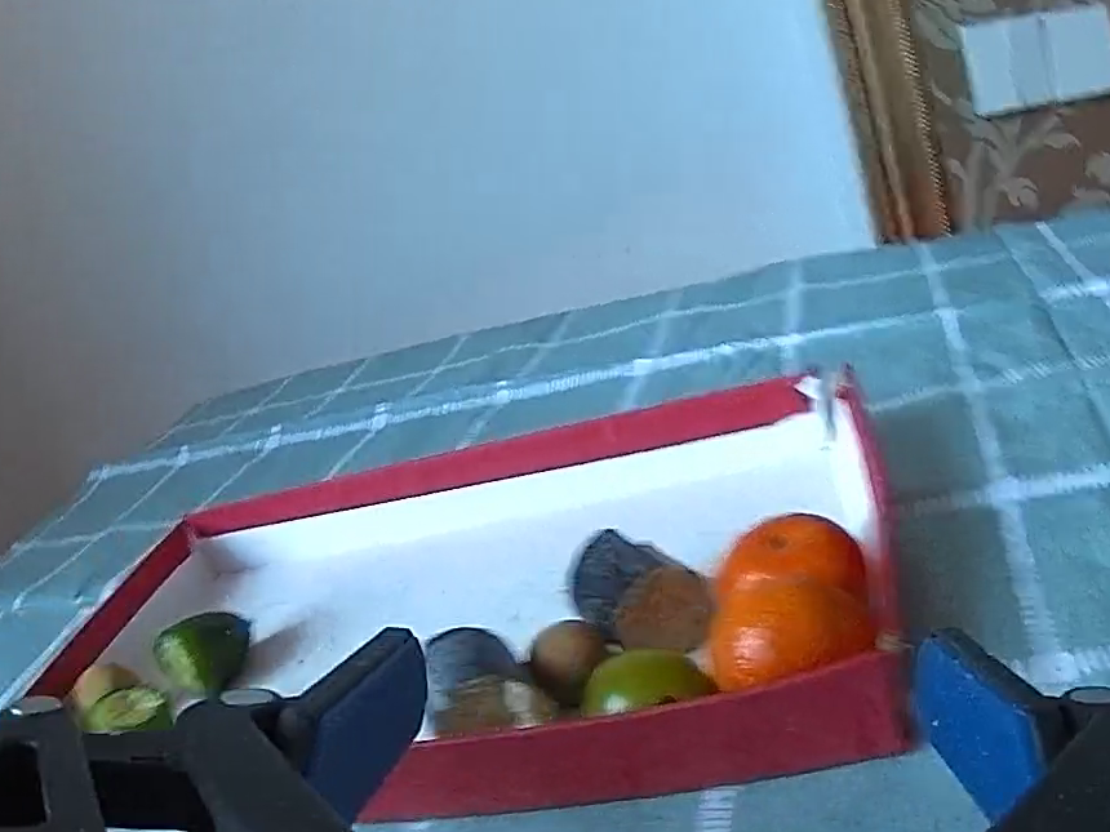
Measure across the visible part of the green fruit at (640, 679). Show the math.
Real size ≈ 3.2 cm
Edges: (583, 689), (701, 670)
Size in the image = sqrt((701 - 583)^2 + (689 - 670)^2) = 120 px
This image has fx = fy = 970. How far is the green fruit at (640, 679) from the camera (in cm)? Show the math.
Depth = focal length * real size / size in the image = 970 * 3.2 / 120 = 25.9 cm
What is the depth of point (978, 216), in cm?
90.2
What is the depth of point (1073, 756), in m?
0.078
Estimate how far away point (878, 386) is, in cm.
46.1
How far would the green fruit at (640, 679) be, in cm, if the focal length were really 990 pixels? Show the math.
Depth = focal length * real size / size in the image = 990 * 3.2 / 120 = 26.4 cm
